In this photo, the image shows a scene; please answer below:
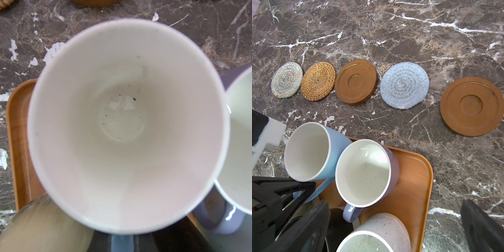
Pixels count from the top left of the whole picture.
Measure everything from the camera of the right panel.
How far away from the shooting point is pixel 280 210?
6.34 inches

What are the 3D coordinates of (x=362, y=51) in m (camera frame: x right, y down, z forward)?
(-0.038, -0.182, 0.380)

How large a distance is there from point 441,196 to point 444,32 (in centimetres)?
32.5

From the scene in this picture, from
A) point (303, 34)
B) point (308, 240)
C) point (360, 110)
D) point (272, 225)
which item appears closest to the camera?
point (308, 240)

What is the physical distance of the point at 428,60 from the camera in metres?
0.31

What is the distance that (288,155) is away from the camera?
9.56 inches

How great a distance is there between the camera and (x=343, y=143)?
10.02 inches

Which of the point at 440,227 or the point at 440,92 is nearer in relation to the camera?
the point at 440,227

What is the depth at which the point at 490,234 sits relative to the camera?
0.06 m

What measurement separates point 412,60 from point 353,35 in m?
0.19

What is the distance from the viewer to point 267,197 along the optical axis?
0.528ft

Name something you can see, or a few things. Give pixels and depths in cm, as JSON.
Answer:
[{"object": "tray", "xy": [414, 171], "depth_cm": 26.1}]

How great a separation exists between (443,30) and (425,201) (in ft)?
1.12

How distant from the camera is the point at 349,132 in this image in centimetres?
33.6

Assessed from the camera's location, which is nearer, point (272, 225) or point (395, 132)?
point (272, 225)

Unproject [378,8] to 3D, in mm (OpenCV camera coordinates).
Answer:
(2, -304, 399)

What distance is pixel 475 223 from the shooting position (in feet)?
0.24

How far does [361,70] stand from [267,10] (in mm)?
509
